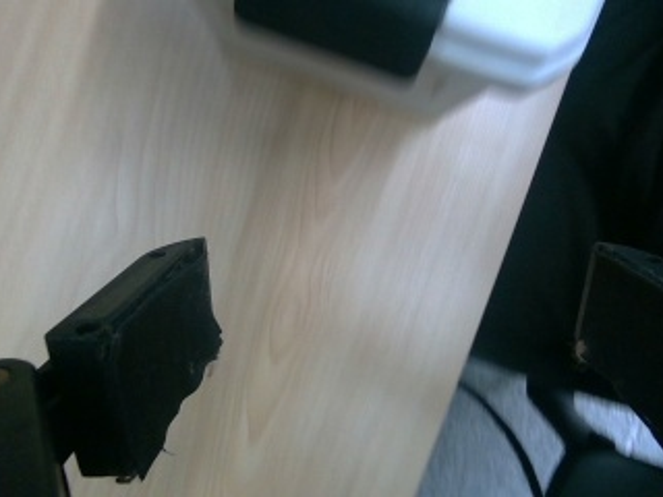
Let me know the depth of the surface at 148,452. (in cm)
About 7.4 centimeters.

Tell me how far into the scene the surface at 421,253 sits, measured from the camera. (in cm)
About 29.6 centimeters.

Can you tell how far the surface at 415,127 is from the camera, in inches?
About 11.4 inches.

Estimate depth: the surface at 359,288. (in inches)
About 11.7 inches.

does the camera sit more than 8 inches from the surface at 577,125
Yes.

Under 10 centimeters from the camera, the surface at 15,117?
No.

